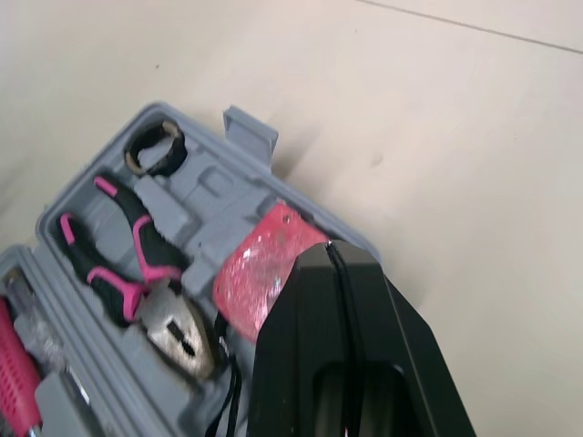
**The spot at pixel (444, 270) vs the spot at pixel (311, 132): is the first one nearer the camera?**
Yes

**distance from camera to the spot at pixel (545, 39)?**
0.195 metres

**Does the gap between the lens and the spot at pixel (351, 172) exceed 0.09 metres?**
Yes

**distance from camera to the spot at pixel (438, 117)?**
0.195 metres

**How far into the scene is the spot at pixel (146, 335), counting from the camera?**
0.182 metres

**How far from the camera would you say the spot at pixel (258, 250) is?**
0.173 metres

